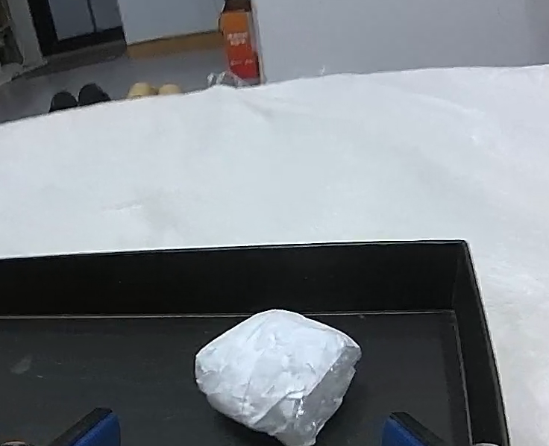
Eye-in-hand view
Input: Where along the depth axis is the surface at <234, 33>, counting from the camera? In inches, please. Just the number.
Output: 71.5
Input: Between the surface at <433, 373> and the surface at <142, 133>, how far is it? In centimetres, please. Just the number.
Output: 32.5
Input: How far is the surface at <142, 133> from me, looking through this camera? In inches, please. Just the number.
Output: 17.0
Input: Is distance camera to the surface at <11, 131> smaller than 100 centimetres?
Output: Yes.
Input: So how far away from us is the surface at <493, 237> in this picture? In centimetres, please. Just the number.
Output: 24.3
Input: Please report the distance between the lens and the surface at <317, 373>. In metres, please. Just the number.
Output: 0.147
